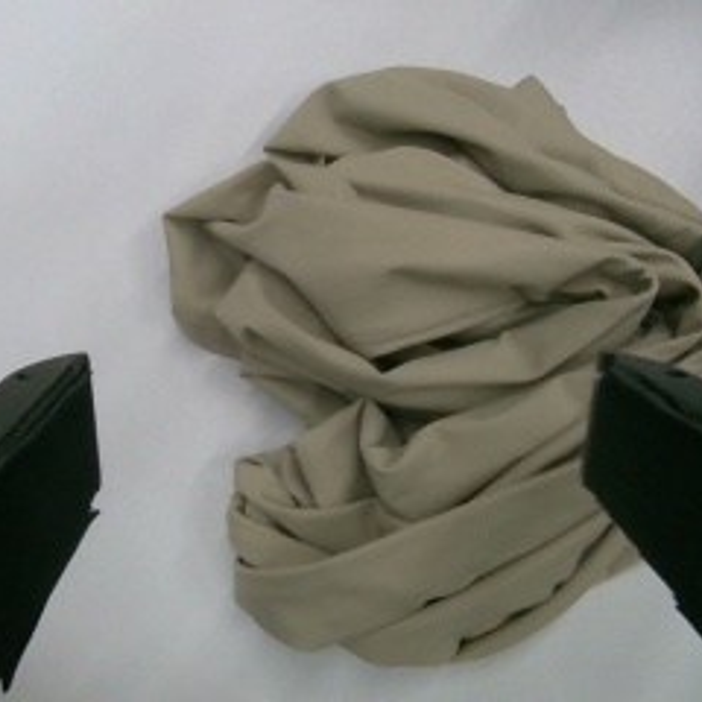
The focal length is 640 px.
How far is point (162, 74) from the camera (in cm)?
30.5
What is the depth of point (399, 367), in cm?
19.9
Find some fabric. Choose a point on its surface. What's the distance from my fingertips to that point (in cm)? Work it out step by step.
Where the fingertips would meet: at (329, 393), depth ≈ 11.4 cm
Fabric: at (419, 267), depth ≈ 19.5 cm
Ahead = object depth - fingertip depth = 19.5 - 11.4 = 8.1 cm
Right of the fingertips ≈ 3.4 cm
Down from the fingertips ≈ -3.3 cm
Straight-line distance = √(ahead² + right² + down²) = √(8.1² + 3.4² + (-3.3)²) = 9.4 cm
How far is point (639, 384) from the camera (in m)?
0.09
